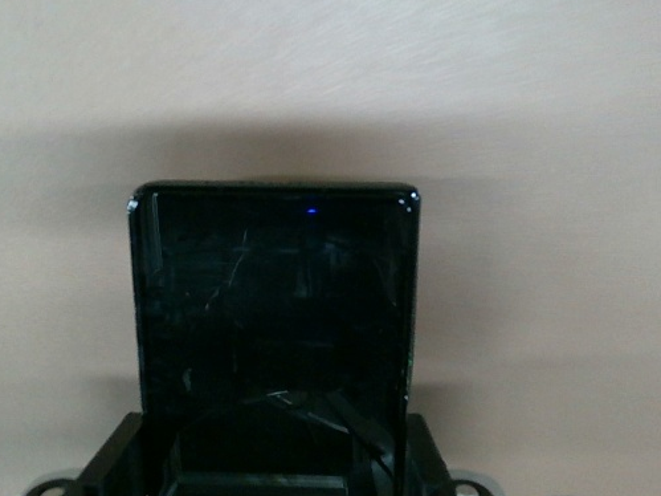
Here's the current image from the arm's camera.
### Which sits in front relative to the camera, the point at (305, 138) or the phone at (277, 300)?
the phone at (277, 300)

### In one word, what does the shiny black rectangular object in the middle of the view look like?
Phone

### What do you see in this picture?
A glossy black, phone-like object with a small blue light sits upright between black gripper parts, in front of a plain pale surface.

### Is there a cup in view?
No, there is no cup in view.

